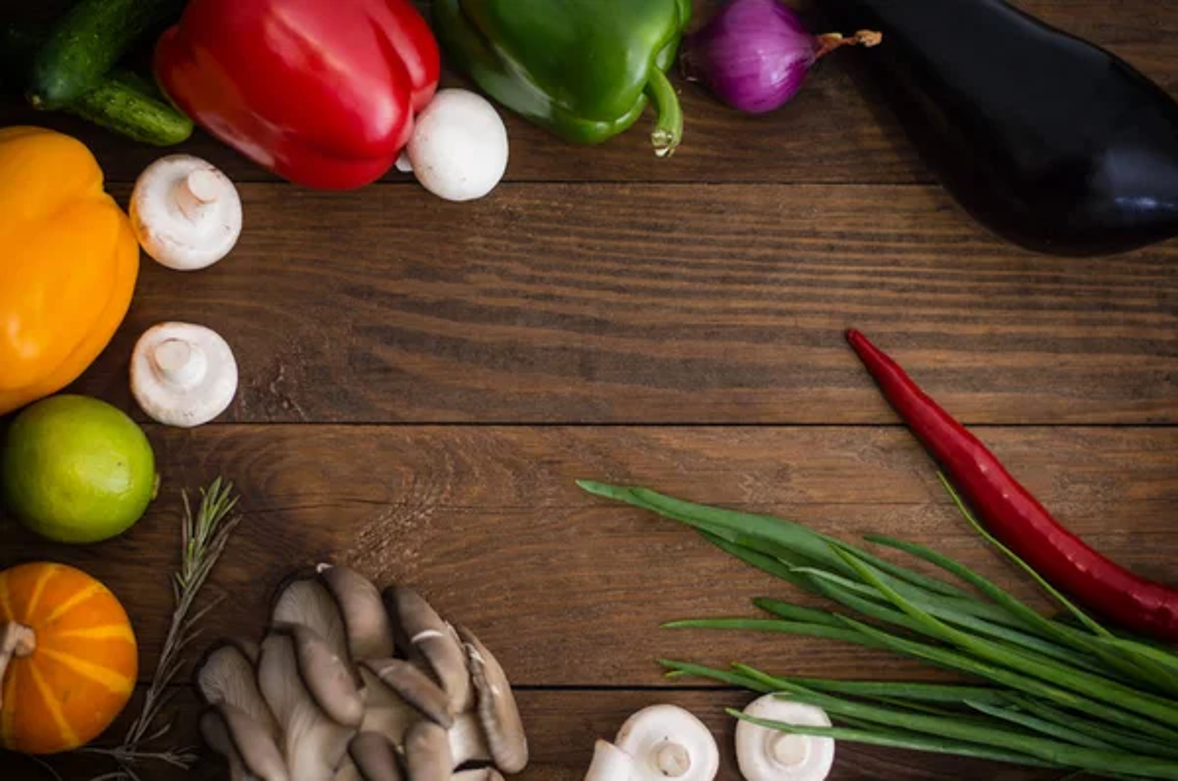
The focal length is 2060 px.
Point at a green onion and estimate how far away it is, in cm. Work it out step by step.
Position in the image: (898, 740)
Edges: (729, 713), (1059, 768)
Size in the image = √((1059 - 729)² + (768 - 713)²) = 335 px
True size ≈ 11.3 cm
Distance = focal length · true size / size in the image = 2060 · 11.3 / 335 = 69.5 cm
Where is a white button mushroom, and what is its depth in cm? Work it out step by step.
Position in the image: (185, 212)
Edges: (156, 161), (214, 261)
Size in the image = √((214 - 156)² + (261 - 161)²) = 116 px
True size ≈ 4.1 cm
Distance = focal length · true size / size in the image = 2060 · 4.1 / 116 = 72.8 cm
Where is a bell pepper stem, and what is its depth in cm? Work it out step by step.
Position in the image: (664, 112)
Edges: (656, 67), (670, 156)
Size in the image = √((670 - 656)² + (156 - 67)²) = 90 px
True size ≈ 3.1 cm
Distance = focal length · true size / size in the image = 2060 · 3.1 / 90 = 71.0 cm
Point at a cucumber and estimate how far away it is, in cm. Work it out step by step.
Position in the image: (132, 110)
Edges: (83, 95), (191, 134)
Size in the image = √((191 - 83)² + (134 - 95)²) = 115 px
True size ≈ 4.0 cm
Distance = focal length · true size / size in the image = 2060 · 4.0 / 115 = 71.7 cm
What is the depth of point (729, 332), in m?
0.750
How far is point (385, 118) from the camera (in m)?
0.710
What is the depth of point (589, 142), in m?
0.741
